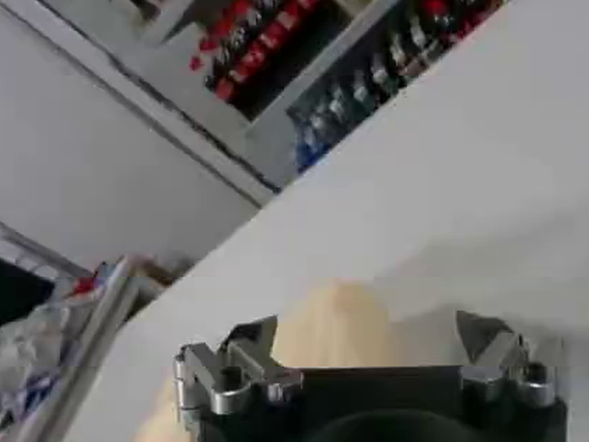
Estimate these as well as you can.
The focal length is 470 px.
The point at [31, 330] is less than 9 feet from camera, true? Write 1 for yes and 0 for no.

1

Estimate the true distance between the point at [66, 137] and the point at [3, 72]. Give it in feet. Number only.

1.2

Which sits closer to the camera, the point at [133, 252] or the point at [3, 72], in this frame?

point at [3, 72]

